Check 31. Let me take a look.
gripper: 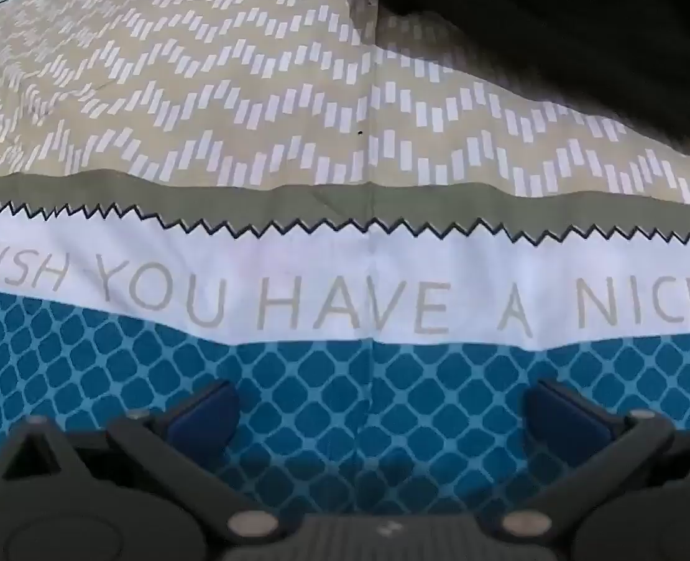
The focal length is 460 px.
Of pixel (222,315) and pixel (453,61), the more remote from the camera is pixel (453,61).
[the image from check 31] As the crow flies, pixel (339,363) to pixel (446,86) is 5.5 in.
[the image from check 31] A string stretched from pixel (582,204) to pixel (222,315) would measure 5.7 in.
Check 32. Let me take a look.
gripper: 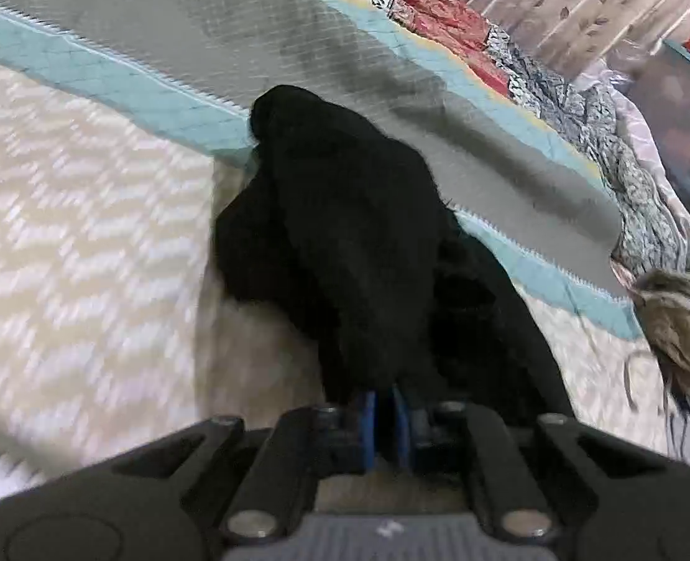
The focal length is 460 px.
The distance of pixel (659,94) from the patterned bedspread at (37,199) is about 58.9 in.
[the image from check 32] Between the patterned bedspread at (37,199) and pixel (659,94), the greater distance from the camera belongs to pixel (659,94).
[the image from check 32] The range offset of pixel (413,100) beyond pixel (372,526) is 20.8 in.
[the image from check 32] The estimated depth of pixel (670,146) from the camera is 39.2 in.
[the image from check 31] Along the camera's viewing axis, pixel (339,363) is 5.6 in out.
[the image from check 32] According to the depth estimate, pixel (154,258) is 11.0 in from the camera.
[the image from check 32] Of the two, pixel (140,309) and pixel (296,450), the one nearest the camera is pixel (296,450).
